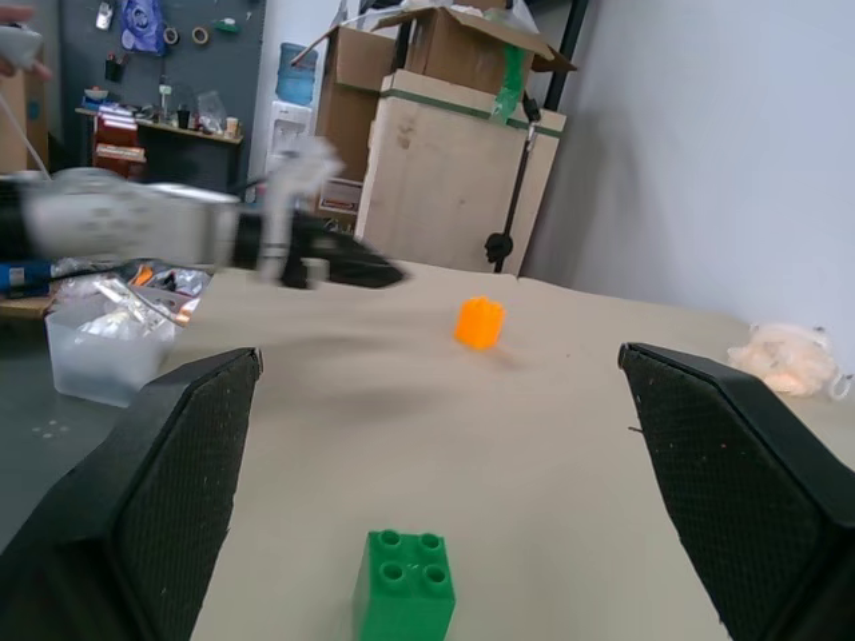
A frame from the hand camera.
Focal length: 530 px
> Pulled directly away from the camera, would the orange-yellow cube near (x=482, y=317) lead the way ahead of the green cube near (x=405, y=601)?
Yes.
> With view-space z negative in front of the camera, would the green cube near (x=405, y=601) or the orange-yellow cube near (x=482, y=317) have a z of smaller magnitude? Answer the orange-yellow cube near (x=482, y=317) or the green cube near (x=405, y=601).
The green cube.
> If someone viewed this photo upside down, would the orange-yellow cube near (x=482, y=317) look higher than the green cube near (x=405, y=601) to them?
No.
